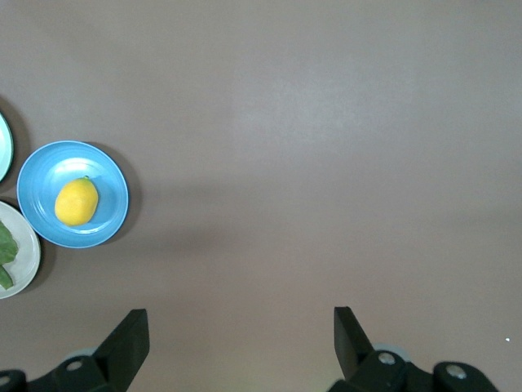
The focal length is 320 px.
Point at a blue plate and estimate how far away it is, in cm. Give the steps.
Location: (59, 162)
Edges: (18, 194), (128, 194)
Size in the image = 128 - 18 = 110 px
Physical size ≈ 19.5 cm
Depth = focal length · physical size / size in the image = 320 · 19.5 / 110 = 56.7 cm
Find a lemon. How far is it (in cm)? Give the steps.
Location: (77, 200)
Edges: (69, 182), (83, 223)
Size in the image = √((83 - 69)² + (223 - 182)²) = 43 px
Physical size ≈ 7.5 cm
Depth = focal length · physical size / size in the image = 320 · 7.5 / 43 = 55.8 cm
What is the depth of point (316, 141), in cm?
59.2
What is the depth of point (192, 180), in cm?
60.0
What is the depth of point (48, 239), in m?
0.59
